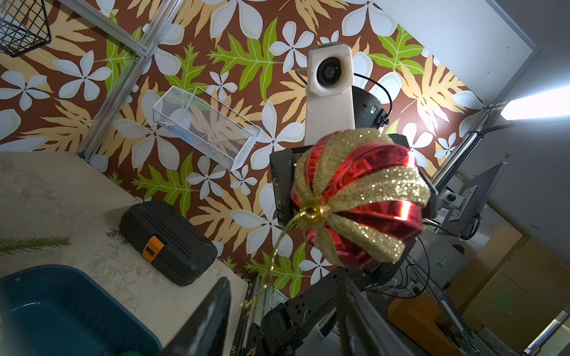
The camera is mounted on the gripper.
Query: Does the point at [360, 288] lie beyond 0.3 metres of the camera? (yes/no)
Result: Yes.
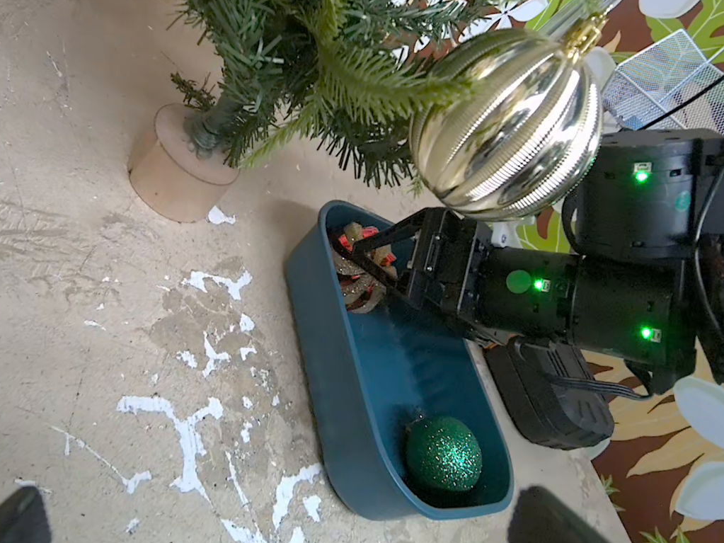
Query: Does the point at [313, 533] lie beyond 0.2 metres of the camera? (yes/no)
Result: Yes.
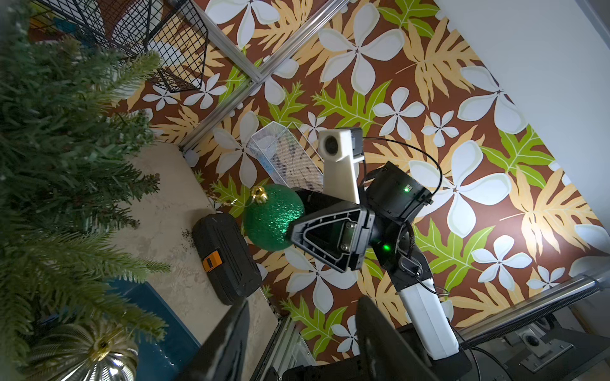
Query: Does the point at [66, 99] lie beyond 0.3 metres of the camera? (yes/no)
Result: No.
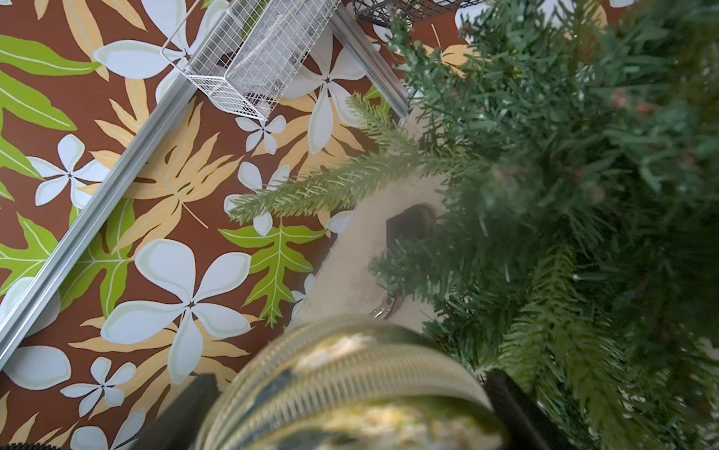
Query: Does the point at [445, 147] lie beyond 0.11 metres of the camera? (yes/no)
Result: Yes.
